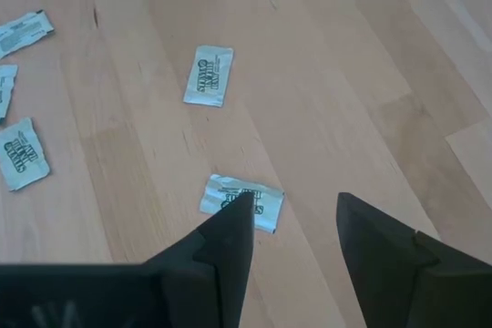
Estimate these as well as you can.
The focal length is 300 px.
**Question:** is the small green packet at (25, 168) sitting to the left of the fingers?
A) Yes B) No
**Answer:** A

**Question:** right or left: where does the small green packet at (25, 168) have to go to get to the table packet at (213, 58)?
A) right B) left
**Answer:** A

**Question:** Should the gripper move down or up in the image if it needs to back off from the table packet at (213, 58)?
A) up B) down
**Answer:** B

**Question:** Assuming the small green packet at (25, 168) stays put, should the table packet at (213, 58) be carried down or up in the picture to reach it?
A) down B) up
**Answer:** A

